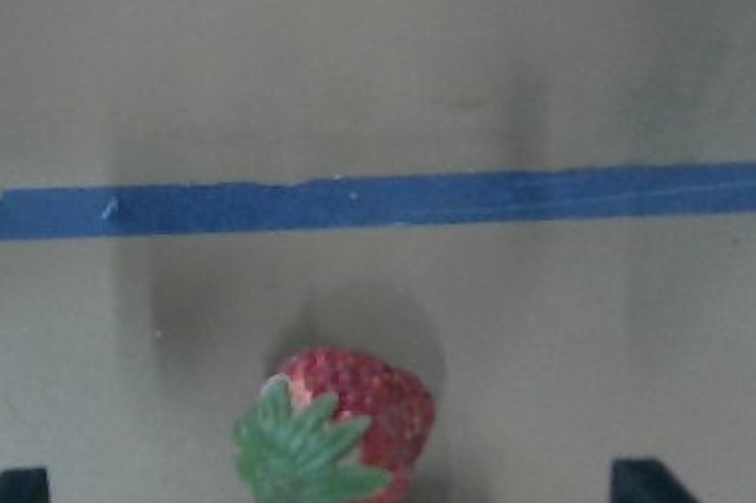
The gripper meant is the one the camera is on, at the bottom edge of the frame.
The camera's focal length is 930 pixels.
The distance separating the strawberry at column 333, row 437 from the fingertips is 1 cm.
